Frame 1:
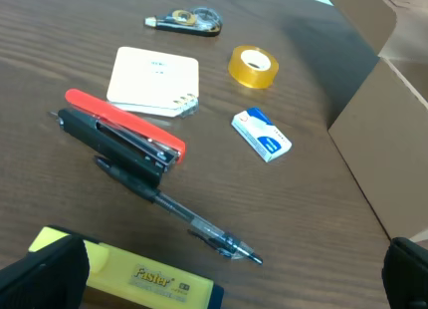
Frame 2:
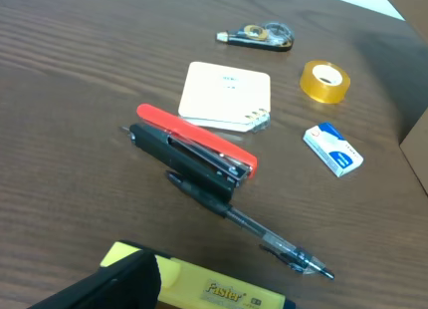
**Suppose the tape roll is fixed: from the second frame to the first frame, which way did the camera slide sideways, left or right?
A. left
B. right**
B

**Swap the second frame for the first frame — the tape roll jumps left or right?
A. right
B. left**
B

